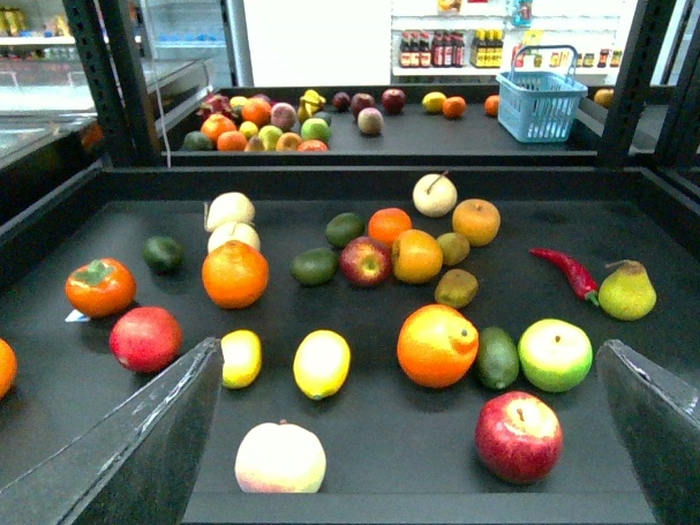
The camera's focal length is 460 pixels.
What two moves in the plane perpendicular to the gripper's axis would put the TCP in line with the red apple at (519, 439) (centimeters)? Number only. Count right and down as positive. (13.4, 29.8)
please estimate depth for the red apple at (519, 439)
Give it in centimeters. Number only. 43.2
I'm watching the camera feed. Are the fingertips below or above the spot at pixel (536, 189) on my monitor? below
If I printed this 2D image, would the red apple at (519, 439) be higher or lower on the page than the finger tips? lower
